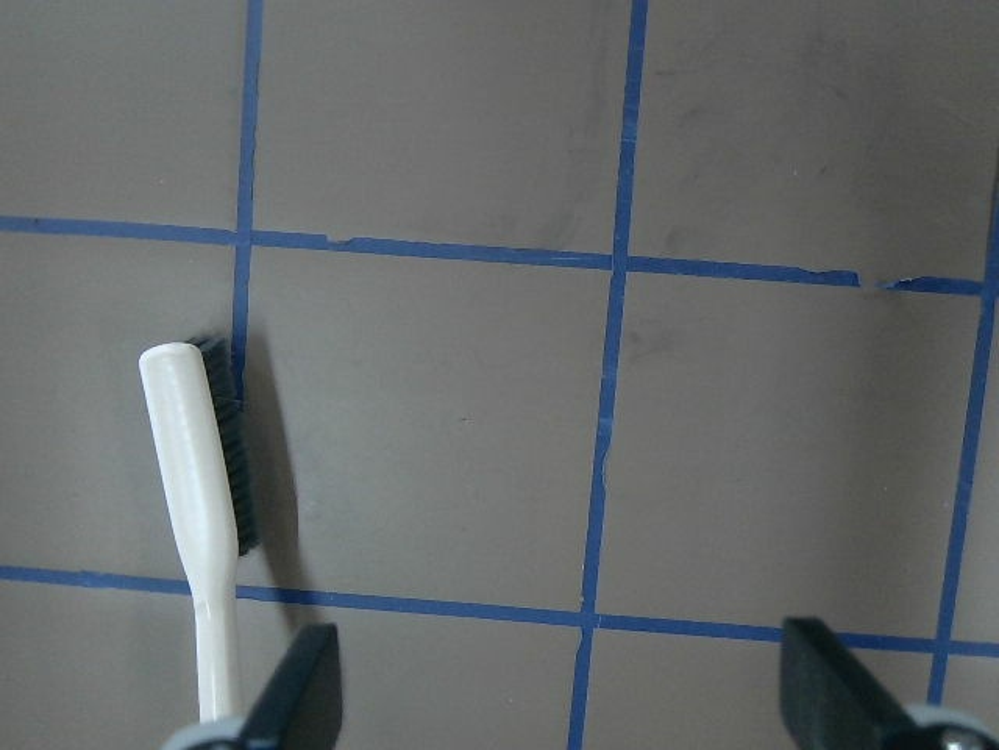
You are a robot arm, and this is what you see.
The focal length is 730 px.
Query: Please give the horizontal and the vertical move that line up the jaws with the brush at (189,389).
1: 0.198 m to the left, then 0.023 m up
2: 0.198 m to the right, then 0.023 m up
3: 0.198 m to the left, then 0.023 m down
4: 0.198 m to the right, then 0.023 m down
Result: 1
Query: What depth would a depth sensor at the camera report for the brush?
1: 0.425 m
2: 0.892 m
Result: 1
